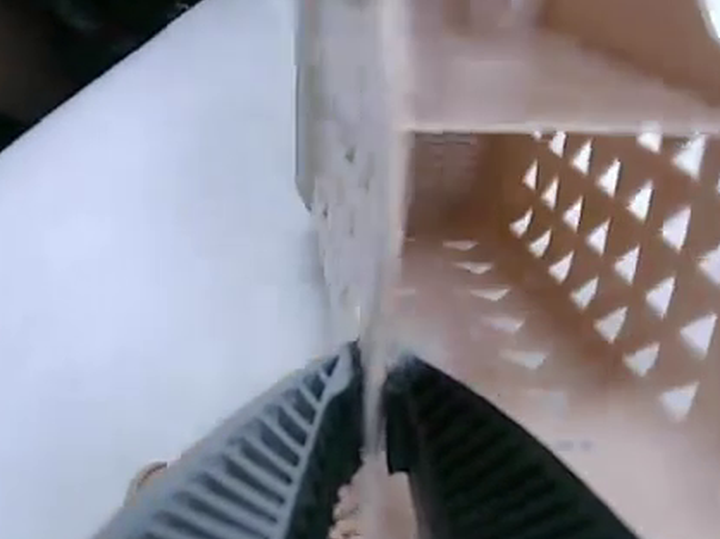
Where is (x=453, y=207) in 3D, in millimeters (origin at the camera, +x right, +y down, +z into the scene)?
(29, -19, 242)

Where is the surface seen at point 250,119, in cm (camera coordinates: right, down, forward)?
(-4.3, -5.9, 30.8)

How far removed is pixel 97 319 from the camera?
12.41 inches

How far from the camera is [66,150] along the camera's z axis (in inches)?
13.17

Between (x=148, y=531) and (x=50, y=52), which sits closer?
(x=148, y=531)

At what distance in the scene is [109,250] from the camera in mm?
319

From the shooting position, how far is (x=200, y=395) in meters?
0.294

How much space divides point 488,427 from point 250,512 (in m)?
0.031

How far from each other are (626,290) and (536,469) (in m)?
0.081

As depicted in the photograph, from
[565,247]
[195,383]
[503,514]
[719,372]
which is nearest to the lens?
[503,514]

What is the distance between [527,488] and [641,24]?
0.108 metres

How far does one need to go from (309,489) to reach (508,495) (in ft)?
0.080

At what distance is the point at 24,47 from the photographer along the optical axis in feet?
3.755

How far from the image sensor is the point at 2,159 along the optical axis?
1.142 feet

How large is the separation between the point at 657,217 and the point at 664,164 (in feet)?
0.036

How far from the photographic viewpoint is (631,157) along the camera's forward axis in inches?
6.37

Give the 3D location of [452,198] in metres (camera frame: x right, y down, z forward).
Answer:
(0.029, -0.022, 0.243)

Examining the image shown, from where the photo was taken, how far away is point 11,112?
1076 mm

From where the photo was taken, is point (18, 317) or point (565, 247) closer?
point (565, 247)

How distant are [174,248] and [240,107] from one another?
0.201ft

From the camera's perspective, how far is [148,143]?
0.322 meters

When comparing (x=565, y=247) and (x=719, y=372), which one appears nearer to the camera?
(x=719, y=372)

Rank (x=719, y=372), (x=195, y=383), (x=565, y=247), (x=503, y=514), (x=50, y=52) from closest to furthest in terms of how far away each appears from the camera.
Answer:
(x=503, y=514), (x=719, y=372), (x=565, y=247), (x=195, y=383), (x=50, y=52)
